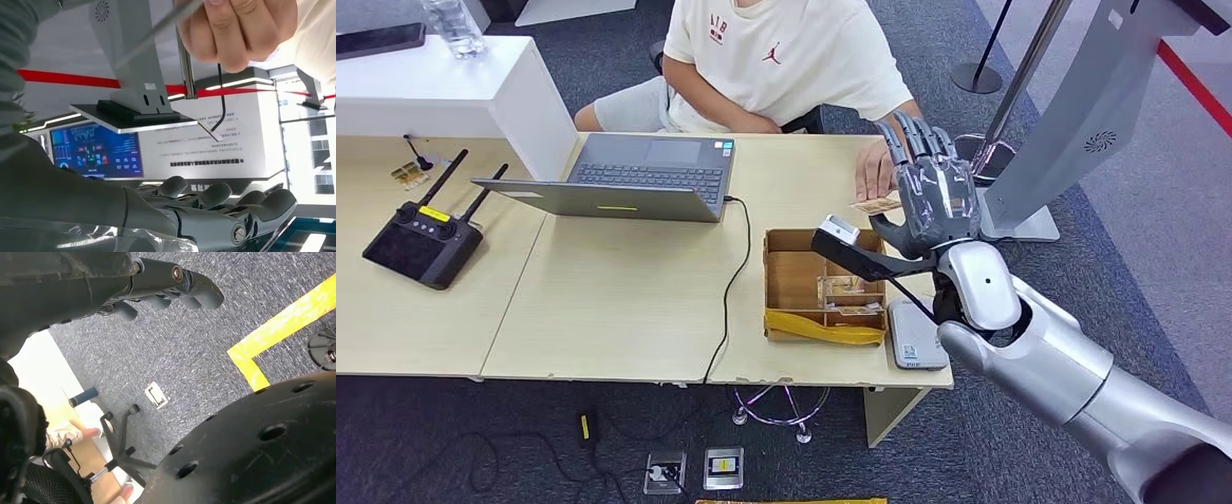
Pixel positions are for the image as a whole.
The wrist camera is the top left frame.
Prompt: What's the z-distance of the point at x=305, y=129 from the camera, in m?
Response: 5.82 m.

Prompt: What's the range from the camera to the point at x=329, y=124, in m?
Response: 5.51 m.

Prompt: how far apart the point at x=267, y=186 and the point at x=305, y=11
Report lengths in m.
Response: 5.19 m.

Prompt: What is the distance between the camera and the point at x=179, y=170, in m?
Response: 6.41 m.

